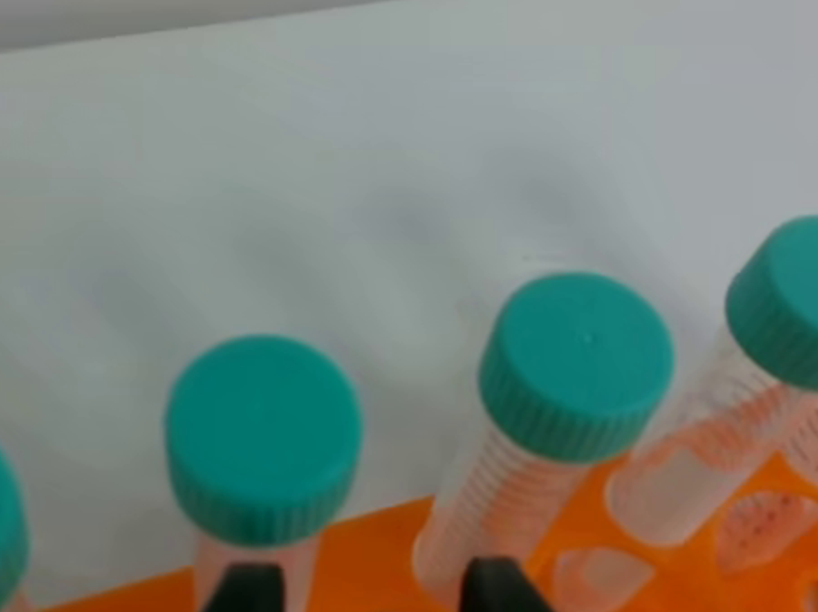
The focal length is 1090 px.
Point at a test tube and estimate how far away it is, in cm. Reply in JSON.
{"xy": [264, 425], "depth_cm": 12.6}
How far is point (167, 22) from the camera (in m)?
0.327
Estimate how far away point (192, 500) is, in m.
0.127
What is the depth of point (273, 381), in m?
0.129
